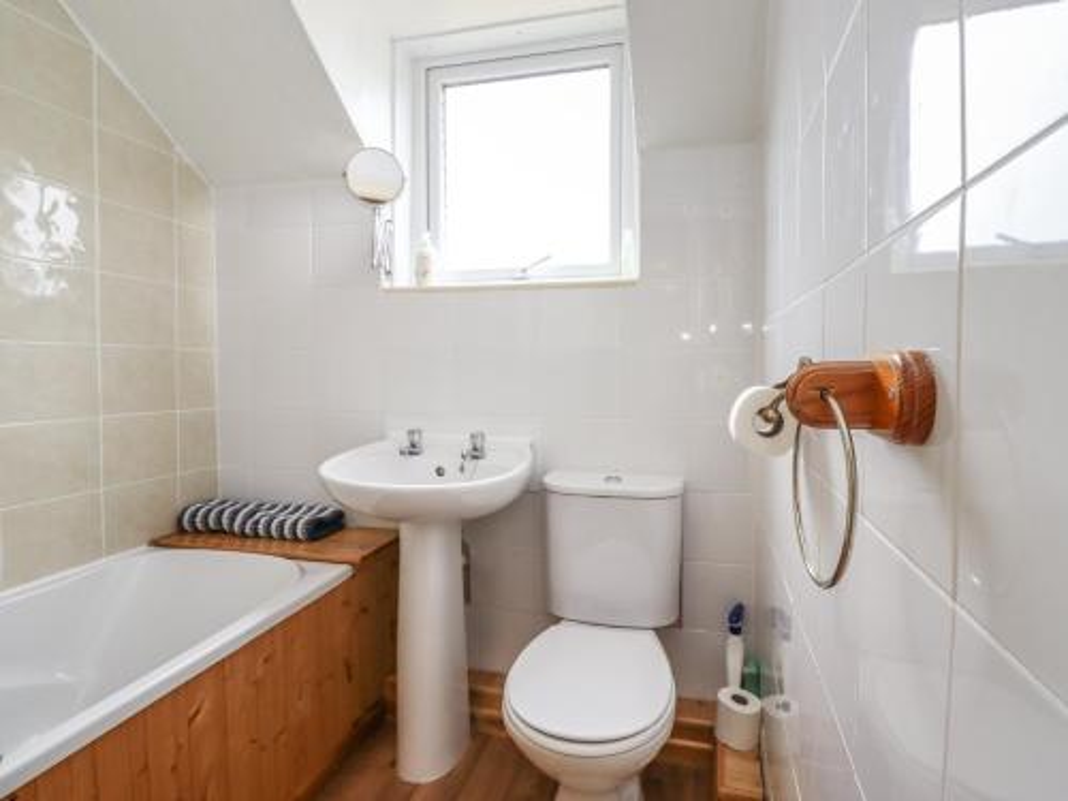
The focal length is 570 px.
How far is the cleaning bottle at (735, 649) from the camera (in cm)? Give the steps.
Endpoints: (736, 602), (734, 688)
True size ≈ 23.8 cm
Size in pixels = √((736 − 734)² + (688 − 602)²) = 86 px
Distance = focal length × true size ÷ size in pixels = 570 × 23.8 ÷ 86 = 157.7 cm
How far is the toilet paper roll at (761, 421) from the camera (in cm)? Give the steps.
Endpoints: (761, 385), (761, 455)
True size ≈ 9.4 cm
Size in pixels = 455 − 385 = 70 px
Distance = focal length × true size ÷ size in pixels = 570 × 9.4 ÷ 70 = 76.5 cm
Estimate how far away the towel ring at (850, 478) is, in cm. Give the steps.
Endpoints: (824, 391), (824, 590)
True size ≈ 16.0 cm
Size in pixels = 590 − 391 = 199 px
Distance = focal length × true size ÷ size in pixels = 570 × 16.0 ÷ 199 = 45.8 cm
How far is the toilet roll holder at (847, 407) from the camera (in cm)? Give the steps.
Endpoints: (928, 354), (800, 559)
True size ≈ 20.2 cm
Size in pixels = √((928 − 800)² + (559 − 354)²) = 242 px
Distance = focal length × true size ÷ size in pixels = 570 × 20.2 ÷ 242 = 47.6 cm
